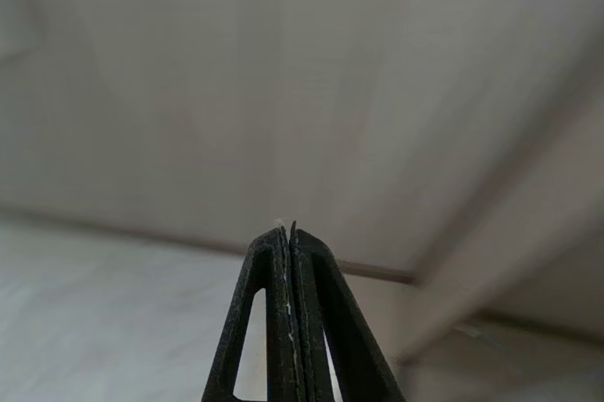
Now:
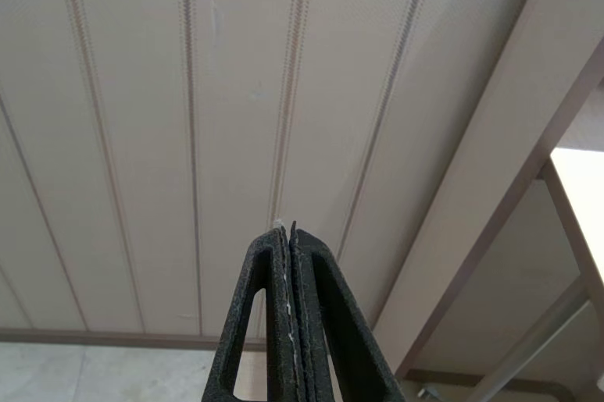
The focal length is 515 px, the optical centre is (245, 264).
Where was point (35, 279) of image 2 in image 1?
[94, 187]
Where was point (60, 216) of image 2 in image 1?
[118, 137]
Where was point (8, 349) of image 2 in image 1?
[71, 242]
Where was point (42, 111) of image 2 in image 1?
[99, 39]
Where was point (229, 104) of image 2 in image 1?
[298, 47]
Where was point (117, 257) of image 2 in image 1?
[173, 177]
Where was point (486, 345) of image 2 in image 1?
[542, 297]
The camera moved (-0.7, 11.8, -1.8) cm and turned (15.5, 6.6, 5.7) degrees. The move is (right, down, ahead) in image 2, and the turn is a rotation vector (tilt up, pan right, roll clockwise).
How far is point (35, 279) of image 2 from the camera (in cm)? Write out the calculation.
In image 1: (94, 187)
Lens distortion: small
Corrected for the turn = (94, 187) rotated by (-15.5, -6.6, -5.7) degrees = (27, 346)
Parallax in y = 346 - 279 = 67 px
Pixels from centre = 346 - 264 = 82 px
Depth = (focal length × move down - pixels from centre × move ahead) / parallax = (515 × 11.8 - 82 × (-1.8)) / 67 = (6077 - (-147.6)) / 67 = 6224.6 / 67 = 92.9 cm
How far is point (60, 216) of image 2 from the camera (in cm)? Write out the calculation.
In image 1: (118, 137)
Lens distortion: small
Corrected for the turn = (118, 137) rotated by (-15.5, -6.6, -5.7) degrees = (52, 293)
Parallax in y = 293 - 216 = 77 px
Pixels from centre = 293 - 264 = 29 px
Depth = (focal length × move down - pixels from centre × move ahead) / parallax = (515 × 11.8 - 29 × (-1.8)) / 77 = (6077 - (-52.2)) / 77 = 6129.2 / 77 = 79.6 cm
